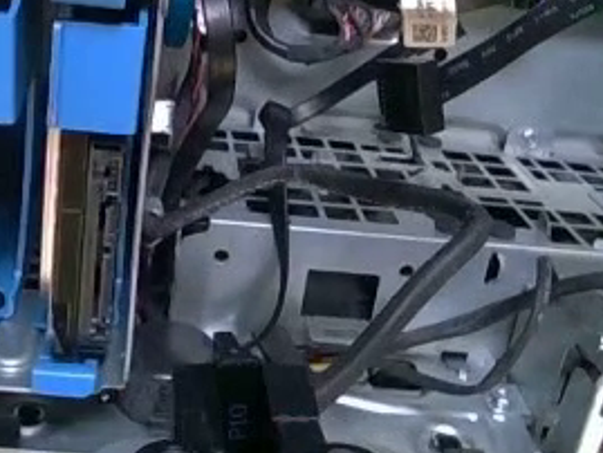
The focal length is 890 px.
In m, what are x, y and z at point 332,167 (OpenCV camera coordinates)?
(0.011, -0.022, 0.328)

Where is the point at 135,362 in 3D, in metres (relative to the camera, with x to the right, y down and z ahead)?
(-0.048, 0.038, 0.254)

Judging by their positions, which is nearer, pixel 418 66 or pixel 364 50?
pixel 418 66

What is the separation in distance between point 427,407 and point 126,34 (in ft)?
0.52

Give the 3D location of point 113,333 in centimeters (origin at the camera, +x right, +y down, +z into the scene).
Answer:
(-5.0, 2.8, 23.7)

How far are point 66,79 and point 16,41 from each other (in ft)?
0.05

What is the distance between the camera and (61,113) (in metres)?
0.20

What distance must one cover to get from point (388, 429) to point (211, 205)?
0.282 feet

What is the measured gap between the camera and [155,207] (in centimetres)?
25.8

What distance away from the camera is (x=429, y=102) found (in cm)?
16.8

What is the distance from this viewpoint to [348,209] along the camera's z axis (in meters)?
0.30

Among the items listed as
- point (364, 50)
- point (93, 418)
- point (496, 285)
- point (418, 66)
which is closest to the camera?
point (418, 66)

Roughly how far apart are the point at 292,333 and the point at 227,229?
0.04 metres

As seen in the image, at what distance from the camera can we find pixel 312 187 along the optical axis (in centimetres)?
31.2

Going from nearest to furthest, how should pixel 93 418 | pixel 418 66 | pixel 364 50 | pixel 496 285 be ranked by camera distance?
pixel 418 66 → pixel 93 418 → pixel 496 285 → pixel 364 50

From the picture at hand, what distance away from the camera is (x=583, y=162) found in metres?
0.39

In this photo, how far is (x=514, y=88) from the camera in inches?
14.76

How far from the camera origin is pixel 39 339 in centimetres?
24.7

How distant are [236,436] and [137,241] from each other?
8.6 centimetres

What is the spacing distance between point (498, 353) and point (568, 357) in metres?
0.04

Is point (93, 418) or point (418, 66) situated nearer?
point (418, 66)

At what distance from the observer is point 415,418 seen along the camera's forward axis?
0.931 feet
